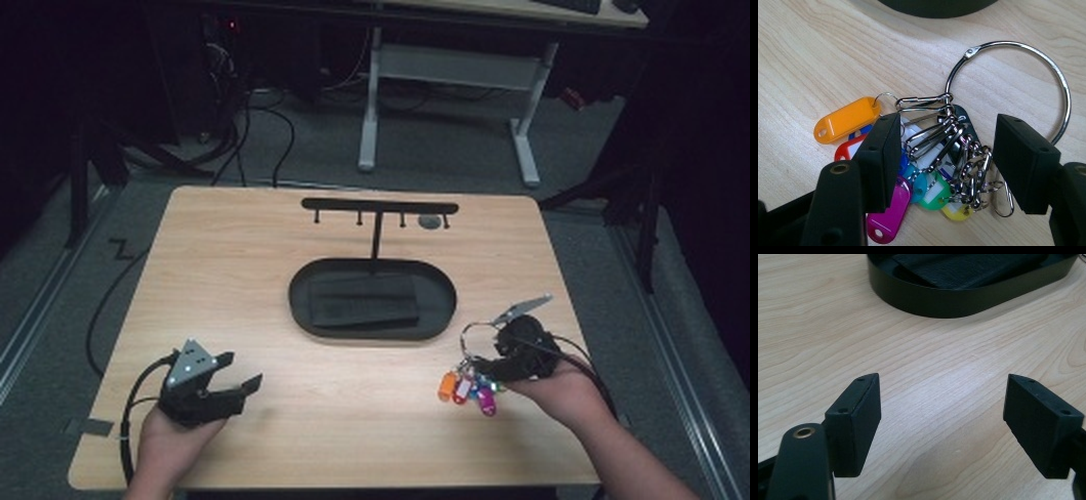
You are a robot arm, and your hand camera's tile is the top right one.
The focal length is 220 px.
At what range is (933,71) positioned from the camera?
159 mm

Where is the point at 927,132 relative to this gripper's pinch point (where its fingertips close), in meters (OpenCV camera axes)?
(-0.009, 0.000, 0.031)

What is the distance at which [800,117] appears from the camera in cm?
15.7

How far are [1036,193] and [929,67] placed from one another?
0.367 feet

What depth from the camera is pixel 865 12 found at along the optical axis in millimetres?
168

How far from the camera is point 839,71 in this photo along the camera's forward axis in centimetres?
16.1

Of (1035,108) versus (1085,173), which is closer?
(1085,173)

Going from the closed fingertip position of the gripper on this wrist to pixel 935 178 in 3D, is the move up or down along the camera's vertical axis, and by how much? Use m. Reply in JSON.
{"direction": "down", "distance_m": 0.028}

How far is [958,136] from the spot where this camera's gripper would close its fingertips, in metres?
0.025

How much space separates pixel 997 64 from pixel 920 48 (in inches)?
2.24

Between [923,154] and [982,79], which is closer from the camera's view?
[923,154]

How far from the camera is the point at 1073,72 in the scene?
156 millimetres

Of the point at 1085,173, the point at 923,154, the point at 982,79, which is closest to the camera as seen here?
the point at 1085,173

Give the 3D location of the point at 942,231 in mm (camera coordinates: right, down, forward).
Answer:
(14, 70, 142)

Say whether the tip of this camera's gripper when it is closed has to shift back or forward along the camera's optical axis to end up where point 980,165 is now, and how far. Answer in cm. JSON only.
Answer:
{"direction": "forward", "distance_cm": 1.8}

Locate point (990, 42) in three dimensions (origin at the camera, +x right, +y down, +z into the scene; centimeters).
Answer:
(5.0, -5.8, 16.0)

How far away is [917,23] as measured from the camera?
165 millimetres

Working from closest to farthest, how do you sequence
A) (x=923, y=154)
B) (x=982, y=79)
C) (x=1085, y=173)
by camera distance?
(x=1085, y=173) → (x=923, y=154) → (x=982, y=79)

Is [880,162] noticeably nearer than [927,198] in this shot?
Yes

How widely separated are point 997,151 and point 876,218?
3.31 inches

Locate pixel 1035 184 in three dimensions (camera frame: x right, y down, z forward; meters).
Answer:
(0.038, 0.021, 0.074)

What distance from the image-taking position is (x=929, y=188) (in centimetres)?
13.7

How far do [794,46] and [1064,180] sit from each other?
0.604ft

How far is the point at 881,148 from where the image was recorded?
0.075 m

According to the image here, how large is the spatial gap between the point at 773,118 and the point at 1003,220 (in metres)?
0.169

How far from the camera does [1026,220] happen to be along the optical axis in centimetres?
14.2

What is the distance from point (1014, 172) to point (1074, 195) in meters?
0.026
